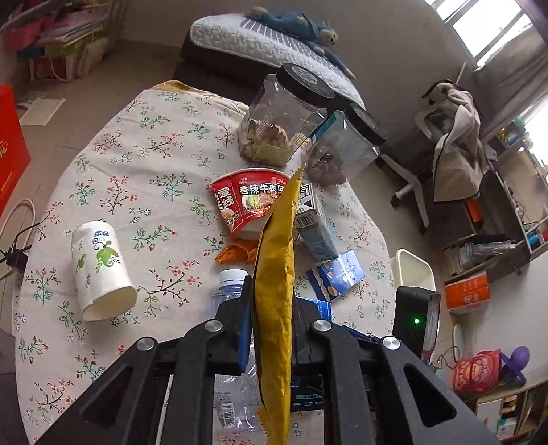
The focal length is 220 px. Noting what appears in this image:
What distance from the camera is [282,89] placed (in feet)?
0.886

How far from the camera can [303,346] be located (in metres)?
0.069

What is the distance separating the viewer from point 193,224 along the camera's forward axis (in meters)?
0.271

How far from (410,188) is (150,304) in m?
1.429

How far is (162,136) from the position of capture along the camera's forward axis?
30.7cm

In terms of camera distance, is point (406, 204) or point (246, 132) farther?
point (406, 204)

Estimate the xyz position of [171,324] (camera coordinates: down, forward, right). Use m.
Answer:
(0.109, 0.204, -0.109)

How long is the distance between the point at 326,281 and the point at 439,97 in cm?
125.7

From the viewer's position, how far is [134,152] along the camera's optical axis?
269mm

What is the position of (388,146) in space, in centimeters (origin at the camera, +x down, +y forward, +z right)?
(-57.1, 145.0, 86.1)

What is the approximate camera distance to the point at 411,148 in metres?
1.327

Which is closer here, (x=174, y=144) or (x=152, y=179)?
(x=152, y=179)

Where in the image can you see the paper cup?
(99,270)

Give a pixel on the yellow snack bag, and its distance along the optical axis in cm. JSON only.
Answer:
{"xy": [274, 308], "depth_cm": 8.0}

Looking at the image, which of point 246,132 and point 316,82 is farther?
point 246,132

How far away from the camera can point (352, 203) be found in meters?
0.482

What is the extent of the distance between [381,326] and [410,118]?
1447 millimetres

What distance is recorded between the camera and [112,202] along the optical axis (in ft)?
0.747

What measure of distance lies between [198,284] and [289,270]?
187 millimetres
